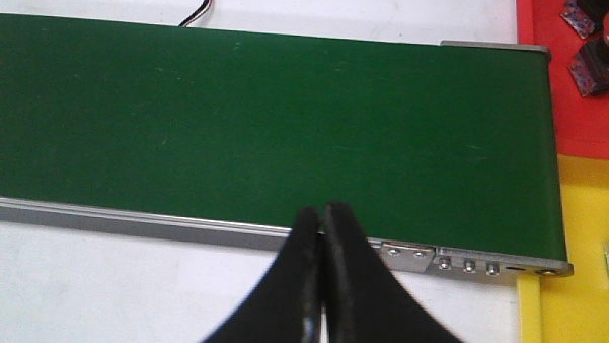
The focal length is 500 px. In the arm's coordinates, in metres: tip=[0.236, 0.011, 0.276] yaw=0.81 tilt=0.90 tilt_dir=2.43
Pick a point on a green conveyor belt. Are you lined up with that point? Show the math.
Green conveyor belt: at (152, 119)
Going straight down, the gripper lands at: (357, 342)
Offset right in the picture ≈ -0.138 m
Offset up in the picture ≈ 0.145 m
Picture right, in the arm's axes = (cos(yaw), sin(yaw)) = (cos(0.81), sin(0.81)) = (0.689, 0.724)
Picture up, in the arm's axes = (-sin(yaw), cos(yaw)) = (-0.724, 0.689)
Move = offset right × picture right + offset up × picture up = -0.138 × (0.689, 0.724) + 0.145 × (-0.724, 0.689) = (-0.200, 0.000) m
New position = tip + move = (0.236, 0.011) + (-0.200, 0.000) = (0.036, 0.011) m
Distance to move = √((-0.200)² + 0.000²) = 0.200 m
Lined up (within 0.02 m)? 0.200 ≥ 0.02, so no
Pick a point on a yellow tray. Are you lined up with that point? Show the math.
Yellow tray: at (573, 315)
Going straight down, the gripper lands at: (357, 342)
Offset right in the picture ≈ 0.146 m
Offset up in the picture ≈ 0.021 m
Picture right, in the arm's axes = (cos(yaw), sin(yaw)) = (cos(0.81), sin(0.81)) = (0.689, 0.724)
Picture up, in the arm's axes = (-sin(yaw), cos(yaw)) = (-0.724, 0.689)
Move = offset right × picture right + offset up × picture up = 0.146 × (0.689, 0.724) + 0.021 × (-0.724, 0.689) = (0.085, 0.120) m
New position = tip + move = (0.236, 0.011) + (0.085, 0.120) = (0.321, 0.131) m
Distance to move = √(0.085² + 0.120²) = 0.147 m
Lined up (within 0.02 m)? 0.147 ≥ 0.02, so no
